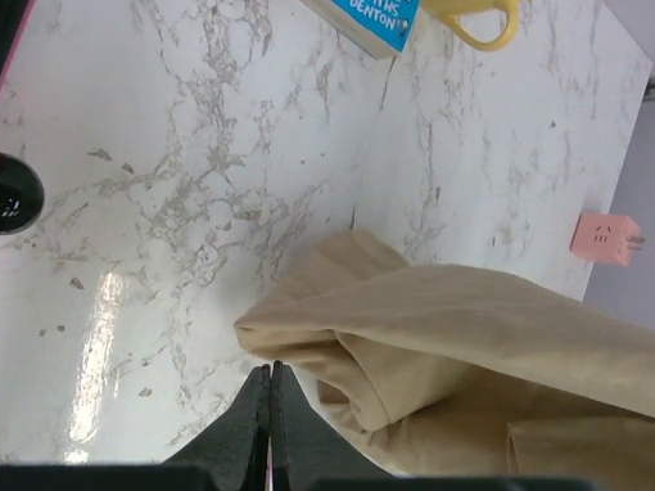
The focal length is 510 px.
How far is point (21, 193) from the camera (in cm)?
18.6
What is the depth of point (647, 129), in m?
0.810
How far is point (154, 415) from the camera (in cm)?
41.4
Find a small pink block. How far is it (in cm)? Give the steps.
Position in the image: (604, 237)
Opposite edges: (601, 261), (608, 215)
Apparent size = sqrt((608 - 601)**2 + (261 - 215)**2) = 47 px
True size ~ 6.4 cm
Depth = focal length * true size / apparent size = 510 * 6.4 / 47 = 69.4 cm
